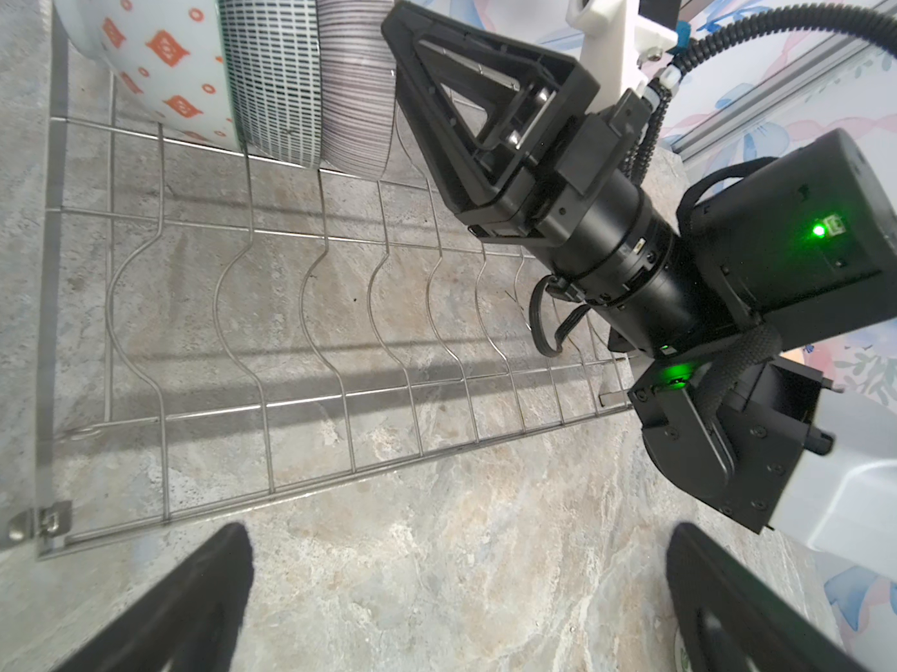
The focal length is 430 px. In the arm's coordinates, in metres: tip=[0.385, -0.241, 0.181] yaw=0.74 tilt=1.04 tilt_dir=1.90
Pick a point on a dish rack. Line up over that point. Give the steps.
Dish rack: at (231, 392)
Where the gripper would land: (275, 533)
Offset right in the image ≈ -0.033 m
Offset up in the image ≈ 0.063 m
Image right, in the arm's axes = (cos(yaw), sin(yaw)) = (cos(0.74), sin(0.74)) = (0.738, 0.674)
Image up, in the arm's axes = (-sin(yaw), cos(yaw)) = (-0.674, 0.738)
Move = offset right × image right + offset up × image up = -0.033 × (0.738, 0.674) + 0.063 × (-0.674, 0.738) = (-0.067, 0.024) m
Target = tip + move = (0.385, -0.241) + (-0.067, 0.024) = (0.318, -0.217) m
Length of the move = √((-0.067)² + 0.024²) = 0.071 m
Lined up already (within 0.02 m)? 0.071 ≥ 0.02, so no
